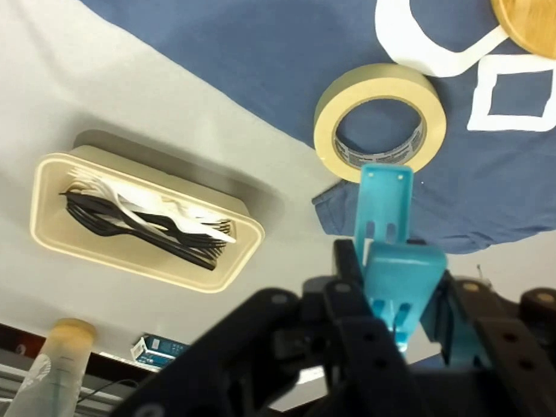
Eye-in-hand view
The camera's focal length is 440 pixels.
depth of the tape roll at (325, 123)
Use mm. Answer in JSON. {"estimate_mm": 379}
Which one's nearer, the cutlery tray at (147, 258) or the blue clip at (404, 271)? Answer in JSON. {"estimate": "blue clip"}
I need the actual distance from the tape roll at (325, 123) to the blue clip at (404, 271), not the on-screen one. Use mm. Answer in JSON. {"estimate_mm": 259}
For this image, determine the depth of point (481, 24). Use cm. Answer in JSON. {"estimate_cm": 32.9}
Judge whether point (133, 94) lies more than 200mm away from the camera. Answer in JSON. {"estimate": true}
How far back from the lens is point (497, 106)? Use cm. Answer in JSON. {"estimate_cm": 38.1}
